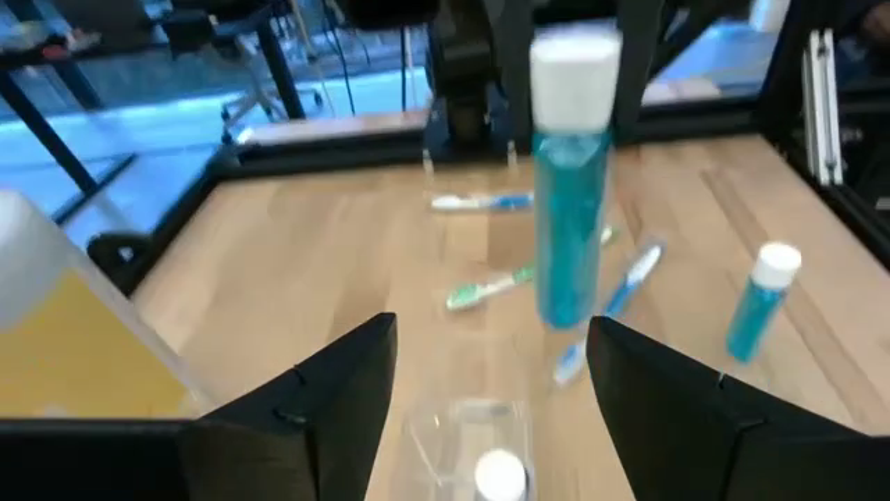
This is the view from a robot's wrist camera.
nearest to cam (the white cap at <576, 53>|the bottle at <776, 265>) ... the white cap
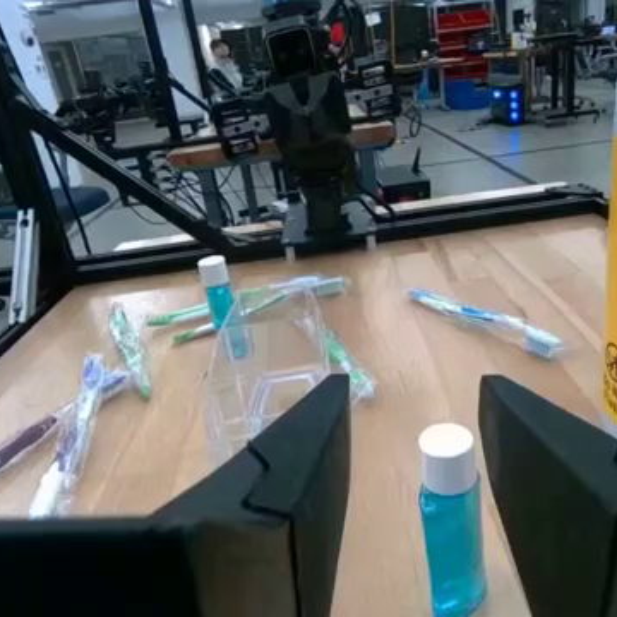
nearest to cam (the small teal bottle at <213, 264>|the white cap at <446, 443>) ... the white cap
